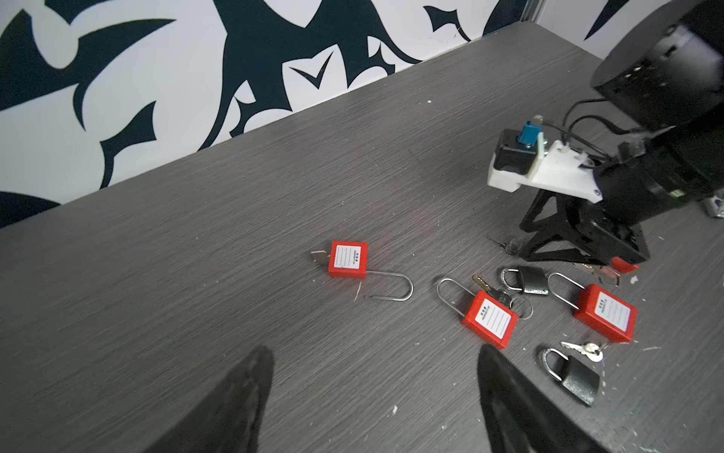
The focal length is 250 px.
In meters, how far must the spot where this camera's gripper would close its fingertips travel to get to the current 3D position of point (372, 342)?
0.204

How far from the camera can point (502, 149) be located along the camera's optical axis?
0.233m

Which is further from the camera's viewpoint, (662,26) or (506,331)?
(506,331)

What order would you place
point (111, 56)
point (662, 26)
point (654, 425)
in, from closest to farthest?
point (662, 26), point (654, 425), point (111, 56)

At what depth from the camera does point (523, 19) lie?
0.669m

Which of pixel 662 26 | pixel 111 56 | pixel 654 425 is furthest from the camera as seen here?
pixel 111 56

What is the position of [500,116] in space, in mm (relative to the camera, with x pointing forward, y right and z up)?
(461, 234, 169)

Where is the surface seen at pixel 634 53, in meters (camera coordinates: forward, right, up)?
(0.163, 0.170, 0.098)

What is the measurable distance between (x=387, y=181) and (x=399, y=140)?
87mm

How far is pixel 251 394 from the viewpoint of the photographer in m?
0.081

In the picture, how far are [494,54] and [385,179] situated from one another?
417 mm

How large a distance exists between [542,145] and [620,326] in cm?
20.4

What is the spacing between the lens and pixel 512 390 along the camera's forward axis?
2.83 inches

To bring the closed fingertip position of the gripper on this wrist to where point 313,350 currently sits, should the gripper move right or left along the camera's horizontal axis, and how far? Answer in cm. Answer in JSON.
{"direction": "left", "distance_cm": 6.3}

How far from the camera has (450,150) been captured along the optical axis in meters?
0.422

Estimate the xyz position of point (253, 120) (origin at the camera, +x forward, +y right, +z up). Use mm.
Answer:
(469, -219, 167)

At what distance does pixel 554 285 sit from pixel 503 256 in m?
0.063

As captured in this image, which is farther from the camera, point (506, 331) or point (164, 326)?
point (164, 326)

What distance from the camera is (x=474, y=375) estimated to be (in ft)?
0.870

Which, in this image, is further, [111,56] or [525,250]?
[111,56]

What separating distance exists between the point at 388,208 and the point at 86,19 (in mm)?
414

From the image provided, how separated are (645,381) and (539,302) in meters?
0.111

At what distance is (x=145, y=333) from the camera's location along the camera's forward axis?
0.956ft

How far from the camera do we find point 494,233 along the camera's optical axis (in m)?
0.345

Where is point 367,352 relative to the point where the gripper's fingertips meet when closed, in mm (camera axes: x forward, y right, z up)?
(183, -4, -89)

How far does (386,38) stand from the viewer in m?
0.502

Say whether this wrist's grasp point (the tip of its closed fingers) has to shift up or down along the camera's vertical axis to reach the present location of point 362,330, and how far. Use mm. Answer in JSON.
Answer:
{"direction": "down", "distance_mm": 71}
